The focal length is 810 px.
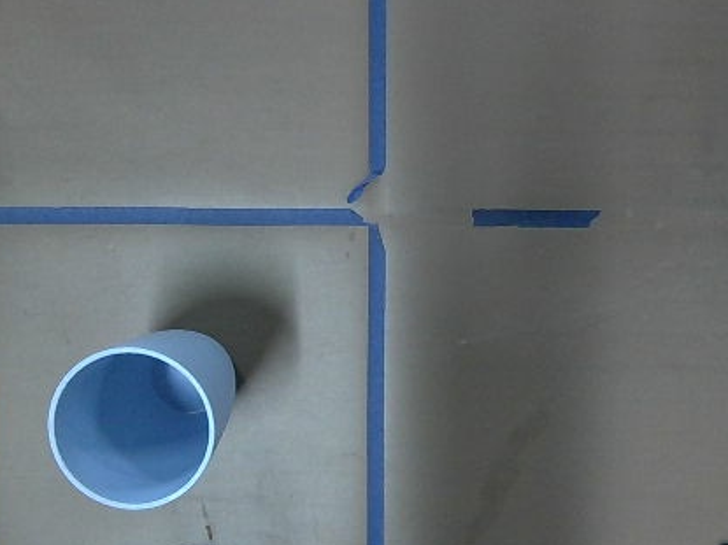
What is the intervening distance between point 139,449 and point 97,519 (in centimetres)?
9.0

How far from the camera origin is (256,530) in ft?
1.659

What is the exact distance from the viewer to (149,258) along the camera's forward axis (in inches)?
19.12

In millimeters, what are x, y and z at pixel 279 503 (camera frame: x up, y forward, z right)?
(-141, 502, -51)

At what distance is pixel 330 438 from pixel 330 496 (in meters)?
0.037

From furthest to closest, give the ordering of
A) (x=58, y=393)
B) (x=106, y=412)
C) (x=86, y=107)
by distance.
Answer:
(x=86, y=107) → (x=106, y=412) → (x=58, y=393)

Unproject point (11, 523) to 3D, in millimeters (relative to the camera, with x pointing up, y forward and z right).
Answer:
(-154, 513, -216)

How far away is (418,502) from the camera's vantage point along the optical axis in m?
0.497

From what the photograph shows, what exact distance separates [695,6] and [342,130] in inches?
8.37

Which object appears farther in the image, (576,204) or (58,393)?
(576,204)

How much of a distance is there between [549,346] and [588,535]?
12.2 centimetres

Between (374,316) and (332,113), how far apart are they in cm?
12.1

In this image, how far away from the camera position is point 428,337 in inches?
18.99

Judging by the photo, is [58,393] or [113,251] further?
[113,251]

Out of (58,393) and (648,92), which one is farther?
(648,92)

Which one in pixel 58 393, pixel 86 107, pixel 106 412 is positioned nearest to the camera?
pixel 58 393

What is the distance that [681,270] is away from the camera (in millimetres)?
468

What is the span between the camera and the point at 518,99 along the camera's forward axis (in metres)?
0.460

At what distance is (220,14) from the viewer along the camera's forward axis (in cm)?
46.3

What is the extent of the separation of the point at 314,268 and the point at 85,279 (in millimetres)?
136

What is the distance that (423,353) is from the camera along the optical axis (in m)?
0.484

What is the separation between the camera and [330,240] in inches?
18.81

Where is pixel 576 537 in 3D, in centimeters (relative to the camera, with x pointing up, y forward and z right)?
(-16.3, 49.4, 13.0)
